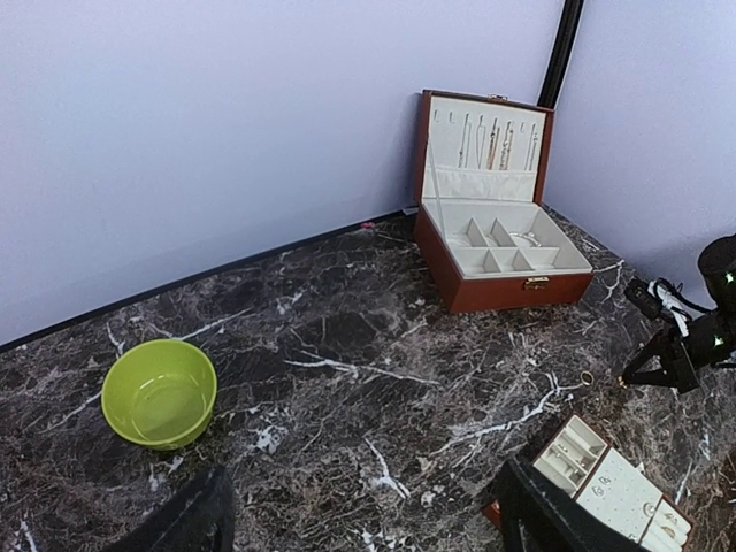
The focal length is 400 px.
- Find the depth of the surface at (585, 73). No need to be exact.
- I'd estimate 0.65 m.
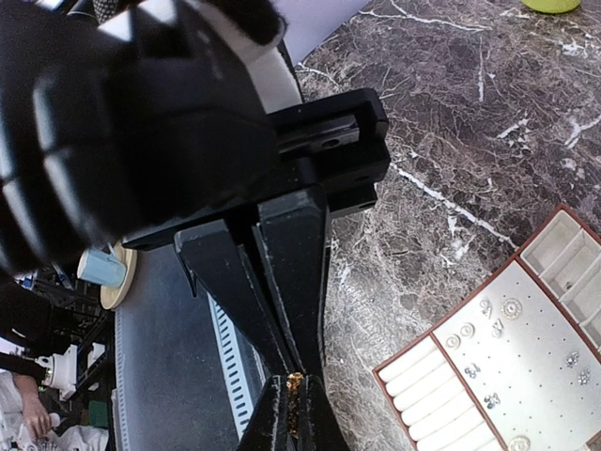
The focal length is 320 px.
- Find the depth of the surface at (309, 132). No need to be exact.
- I'd estimate 0.10 m.
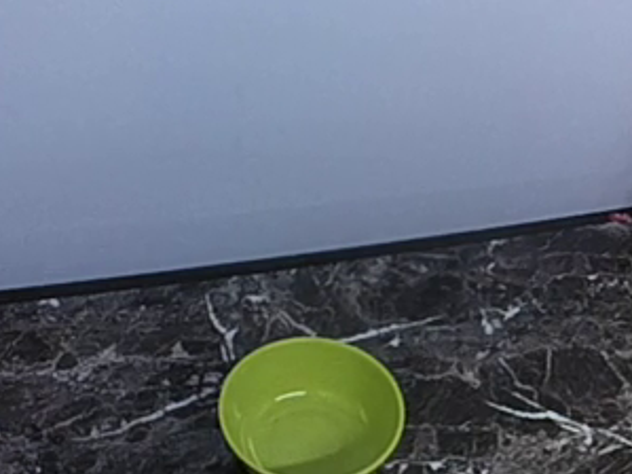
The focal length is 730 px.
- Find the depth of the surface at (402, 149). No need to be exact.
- I'd estimate 0.60 m.
